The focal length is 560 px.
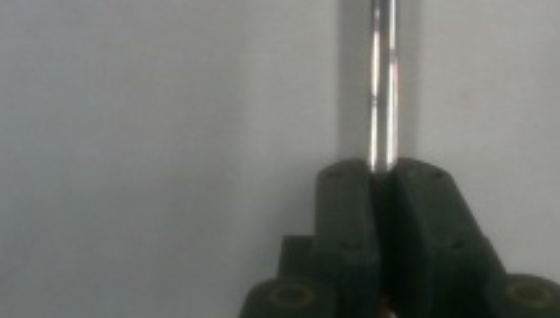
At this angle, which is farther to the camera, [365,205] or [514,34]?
[514,34]

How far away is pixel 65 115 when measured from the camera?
109 mm

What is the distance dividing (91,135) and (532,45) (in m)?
0.089

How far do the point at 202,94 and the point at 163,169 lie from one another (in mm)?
16

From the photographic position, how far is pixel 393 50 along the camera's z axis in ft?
0.359

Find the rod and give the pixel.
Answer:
[383, 14]

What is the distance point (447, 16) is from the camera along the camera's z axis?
0.359 feet

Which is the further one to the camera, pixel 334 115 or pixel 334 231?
pixel 334 115

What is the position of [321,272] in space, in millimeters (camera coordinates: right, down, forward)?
(5, 14, 71)

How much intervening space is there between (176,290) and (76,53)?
0.160 ft

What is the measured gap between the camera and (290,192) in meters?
0.110

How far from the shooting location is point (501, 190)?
0.363 ft

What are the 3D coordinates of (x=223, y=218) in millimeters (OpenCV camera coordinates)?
(-11, 12, 110)

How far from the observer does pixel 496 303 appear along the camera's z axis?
6.3 centimetres

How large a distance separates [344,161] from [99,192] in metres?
0.047

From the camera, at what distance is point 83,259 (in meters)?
0.110

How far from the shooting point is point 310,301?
6.4 cm
